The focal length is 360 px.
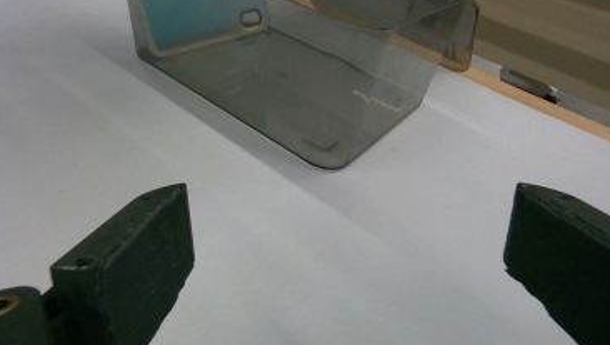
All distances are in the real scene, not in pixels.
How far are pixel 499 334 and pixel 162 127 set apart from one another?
239 millimetres

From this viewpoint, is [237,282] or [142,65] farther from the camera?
[142,65]

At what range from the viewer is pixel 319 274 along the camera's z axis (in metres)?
0.186

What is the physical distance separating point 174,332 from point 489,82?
0.437 m

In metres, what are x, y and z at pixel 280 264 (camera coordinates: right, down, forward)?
(-0.012, 0.047, 0.186)

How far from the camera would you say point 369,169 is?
0.256m

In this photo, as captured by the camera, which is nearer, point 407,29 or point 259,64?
point 407,29

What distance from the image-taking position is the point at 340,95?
0.695 feet

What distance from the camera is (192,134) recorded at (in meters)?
0.256

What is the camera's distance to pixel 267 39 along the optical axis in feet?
0.712

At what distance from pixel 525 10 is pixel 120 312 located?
1.445m

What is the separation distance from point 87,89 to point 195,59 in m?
0.086

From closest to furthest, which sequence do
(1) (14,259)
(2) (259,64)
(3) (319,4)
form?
(1) (14,259), (2) (259,64), (3) (319,4)

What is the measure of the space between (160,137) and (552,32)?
1.335 m

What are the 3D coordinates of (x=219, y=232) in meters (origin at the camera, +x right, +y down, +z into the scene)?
(-0.046, 0.032, 0.196)

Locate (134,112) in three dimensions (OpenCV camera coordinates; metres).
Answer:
(-0.122, -0.043, 0.263)

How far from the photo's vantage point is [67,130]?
0.239 m

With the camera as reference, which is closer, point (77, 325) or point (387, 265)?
point (77, 325)

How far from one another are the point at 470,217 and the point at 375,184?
66 millimetres

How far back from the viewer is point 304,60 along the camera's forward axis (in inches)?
8.21

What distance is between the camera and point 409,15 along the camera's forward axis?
0.324 meters

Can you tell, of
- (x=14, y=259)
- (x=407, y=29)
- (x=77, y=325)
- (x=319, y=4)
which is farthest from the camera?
(x=319, y=4)

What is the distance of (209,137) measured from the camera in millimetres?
255
